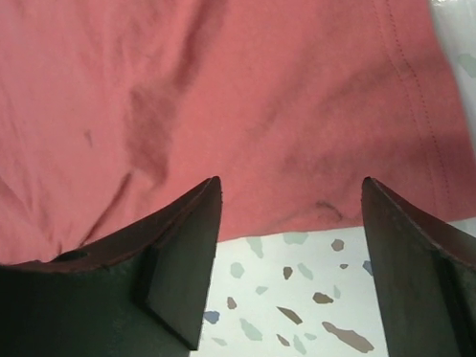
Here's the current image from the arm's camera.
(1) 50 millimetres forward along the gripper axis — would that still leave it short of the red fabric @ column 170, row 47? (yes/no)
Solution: Yes
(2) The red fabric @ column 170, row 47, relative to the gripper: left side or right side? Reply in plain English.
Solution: The side of the gripper that the red fabric @ column 170, row 47 is on is the left.
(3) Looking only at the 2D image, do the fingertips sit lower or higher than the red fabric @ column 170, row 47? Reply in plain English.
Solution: The fingertips are lower in the 2D image.
